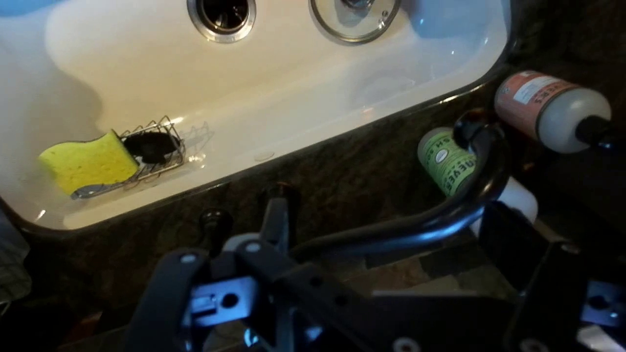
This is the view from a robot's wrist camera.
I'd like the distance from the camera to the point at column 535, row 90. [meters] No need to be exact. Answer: 0.41
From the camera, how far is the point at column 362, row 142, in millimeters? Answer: 494
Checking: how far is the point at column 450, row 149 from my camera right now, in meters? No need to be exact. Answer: 0.43
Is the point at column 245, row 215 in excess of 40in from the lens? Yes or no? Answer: no
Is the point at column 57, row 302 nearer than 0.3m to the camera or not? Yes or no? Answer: no
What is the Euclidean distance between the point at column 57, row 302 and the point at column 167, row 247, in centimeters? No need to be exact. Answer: 21
